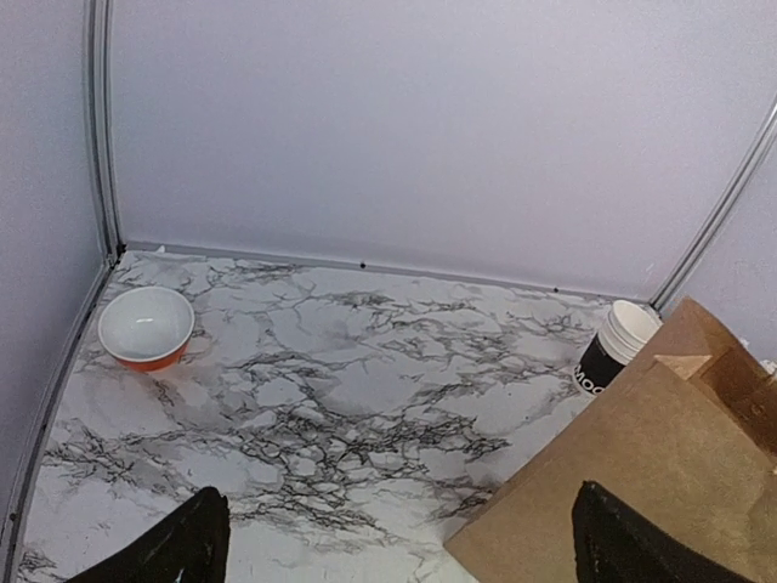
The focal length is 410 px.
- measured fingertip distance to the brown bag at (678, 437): 165 mm
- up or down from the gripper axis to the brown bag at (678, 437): down
